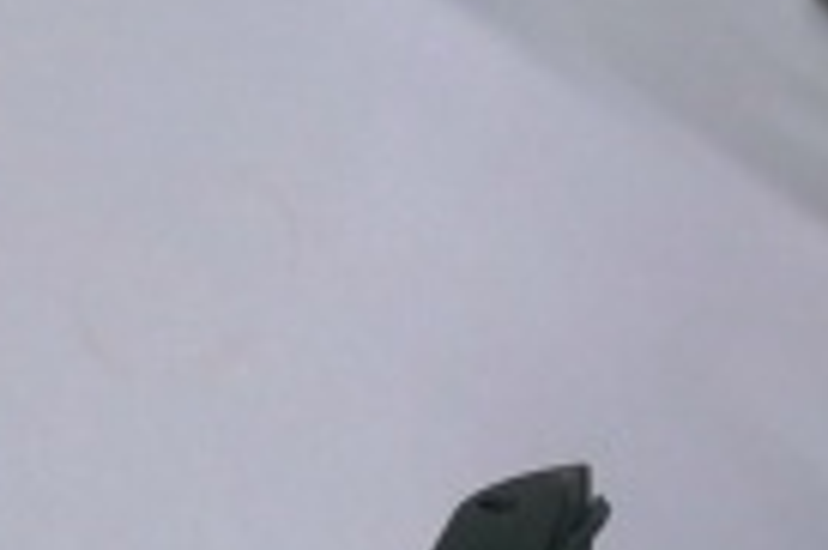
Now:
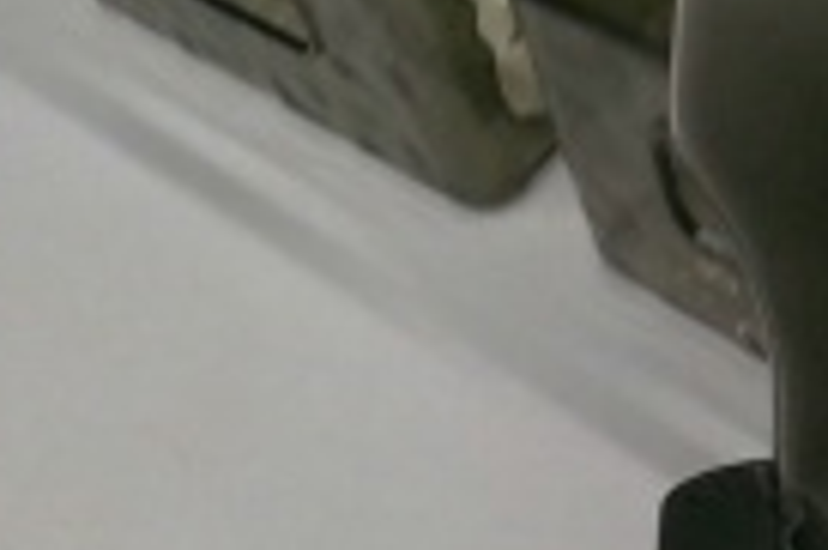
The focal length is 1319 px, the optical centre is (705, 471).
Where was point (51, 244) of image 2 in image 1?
out of view
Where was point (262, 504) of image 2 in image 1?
[385, 277]
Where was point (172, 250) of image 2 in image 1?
out of view
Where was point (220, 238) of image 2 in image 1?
out of view
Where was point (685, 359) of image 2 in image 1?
out of view
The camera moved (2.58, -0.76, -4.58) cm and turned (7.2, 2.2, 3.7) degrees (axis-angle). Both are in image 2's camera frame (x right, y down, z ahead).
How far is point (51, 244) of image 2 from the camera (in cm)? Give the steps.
Match in image 1: out of view, so can't triangulate
Depth ≈ 30.1 cm
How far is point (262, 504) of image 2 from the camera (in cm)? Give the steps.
Match in image 1: (385, 277)
Lens distortion: small
Without the rotation = (385, 277) rotated by (-7.2, -2.2, -3.7) degrees = (328, 466)
Disparity in x = 328 - 262 = 66 px
Pixels from centre = 328 - 705 = -377 px
Depth = (focal length × move right - pixels from centre × move ahead) / disparity = (1319 × 2.58 - (-377) × (-4.58)) / 66 = (3403.02 - 1726.66) / 66 = 1676.36 / 66 = 25.4 cm
